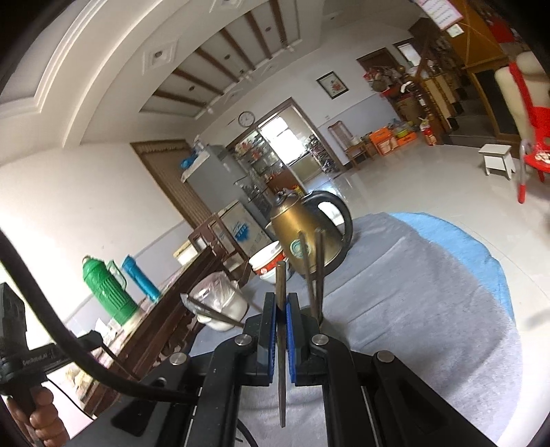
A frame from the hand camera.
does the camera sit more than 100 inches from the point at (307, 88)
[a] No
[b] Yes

b

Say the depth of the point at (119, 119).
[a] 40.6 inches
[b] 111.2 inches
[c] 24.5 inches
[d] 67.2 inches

d

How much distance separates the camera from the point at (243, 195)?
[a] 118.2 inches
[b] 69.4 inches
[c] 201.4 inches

a

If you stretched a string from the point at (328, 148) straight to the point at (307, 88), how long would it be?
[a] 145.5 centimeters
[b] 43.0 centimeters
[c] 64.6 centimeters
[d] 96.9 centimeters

a

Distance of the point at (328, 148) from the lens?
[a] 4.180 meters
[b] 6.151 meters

a

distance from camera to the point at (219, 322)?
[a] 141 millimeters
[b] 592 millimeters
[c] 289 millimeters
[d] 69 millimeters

b

